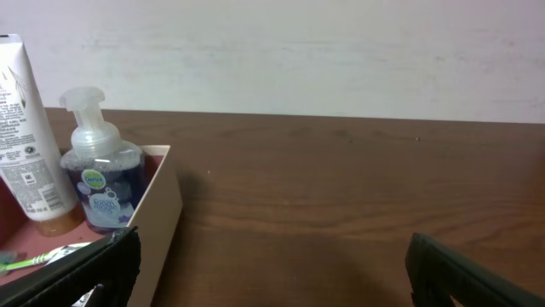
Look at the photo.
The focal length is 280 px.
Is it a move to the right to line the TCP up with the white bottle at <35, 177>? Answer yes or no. No
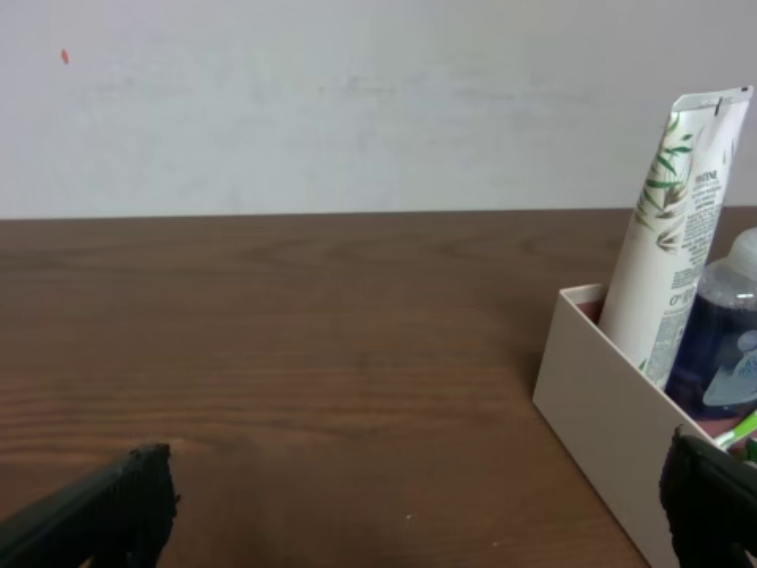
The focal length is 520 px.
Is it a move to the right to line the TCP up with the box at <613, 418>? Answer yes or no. Yes
